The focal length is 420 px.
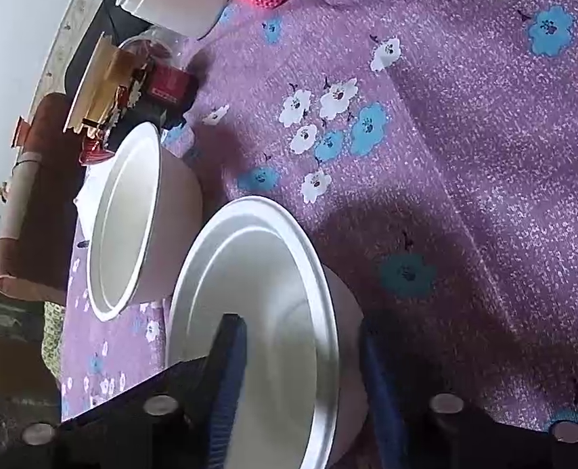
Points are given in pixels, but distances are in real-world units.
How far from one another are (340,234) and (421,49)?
0.300 ft

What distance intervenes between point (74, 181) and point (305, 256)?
5.854 ft

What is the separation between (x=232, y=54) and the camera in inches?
12.90

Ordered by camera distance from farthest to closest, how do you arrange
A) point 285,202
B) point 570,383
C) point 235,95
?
point 235,95, point 285,202, point 570,383

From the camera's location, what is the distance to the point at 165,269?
0.839ft

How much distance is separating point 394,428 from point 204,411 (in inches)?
1.58

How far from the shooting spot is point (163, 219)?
0.240 metres

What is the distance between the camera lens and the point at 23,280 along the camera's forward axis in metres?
1.313

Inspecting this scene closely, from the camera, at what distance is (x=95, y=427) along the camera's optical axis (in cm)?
7.5

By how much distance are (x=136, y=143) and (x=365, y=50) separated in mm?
203

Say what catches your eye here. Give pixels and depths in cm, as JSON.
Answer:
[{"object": "big bowl", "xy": [132, 218], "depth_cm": 34.9}]

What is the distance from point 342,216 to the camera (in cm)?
18.4

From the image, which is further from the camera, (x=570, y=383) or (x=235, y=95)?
(x=235, y=95)

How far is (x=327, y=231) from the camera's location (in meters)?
0.190

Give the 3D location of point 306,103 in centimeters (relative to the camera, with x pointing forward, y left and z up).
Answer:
(22.5, -1.0, 7.3)

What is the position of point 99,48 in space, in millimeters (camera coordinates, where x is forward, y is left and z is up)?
(450, 241, 232)

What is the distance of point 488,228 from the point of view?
12.7cm

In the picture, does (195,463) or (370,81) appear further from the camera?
(370,81)
